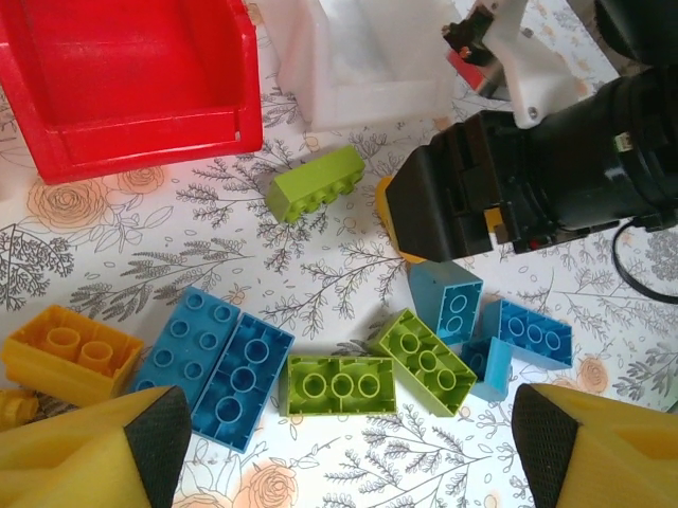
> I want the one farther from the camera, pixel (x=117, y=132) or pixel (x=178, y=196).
It's pixel (x=178, y=196).
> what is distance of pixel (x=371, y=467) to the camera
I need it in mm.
That's 239 millimetres.
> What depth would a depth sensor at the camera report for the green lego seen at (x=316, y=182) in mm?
Approximately 259 millimetres.
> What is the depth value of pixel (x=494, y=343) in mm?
Roughly 263 millimetres.
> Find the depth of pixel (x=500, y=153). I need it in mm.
About 184 millimetres.
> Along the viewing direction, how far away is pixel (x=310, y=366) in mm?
Estimated at 233 millimetres.
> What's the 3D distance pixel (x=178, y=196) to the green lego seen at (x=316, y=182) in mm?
Around 87 millimetres, point to point.
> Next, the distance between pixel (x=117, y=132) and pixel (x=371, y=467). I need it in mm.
Approximately 233 millimetres.
